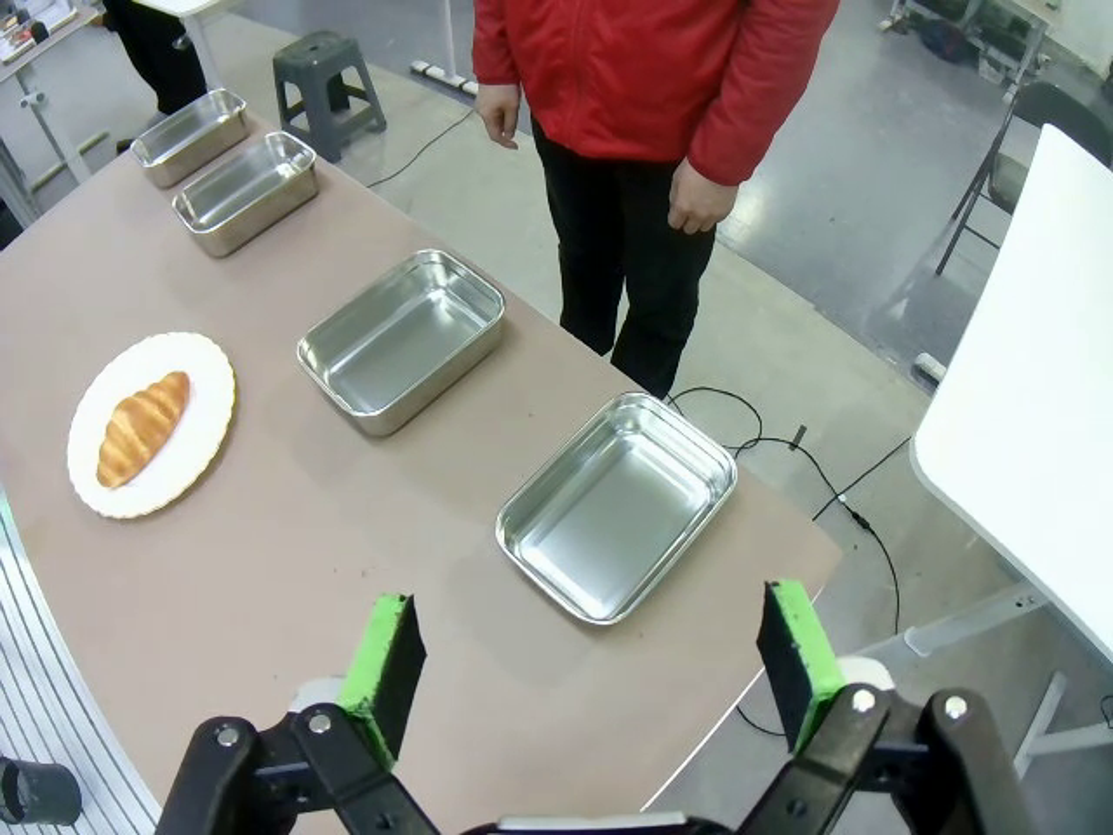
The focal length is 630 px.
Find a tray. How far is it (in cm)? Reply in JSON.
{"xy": [613, 512], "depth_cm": 54.4}
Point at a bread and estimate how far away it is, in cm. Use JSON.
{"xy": [145, 418], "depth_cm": 53.6}
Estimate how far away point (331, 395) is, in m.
0.548
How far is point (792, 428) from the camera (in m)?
1.616
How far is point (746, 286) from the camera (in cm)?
186.4
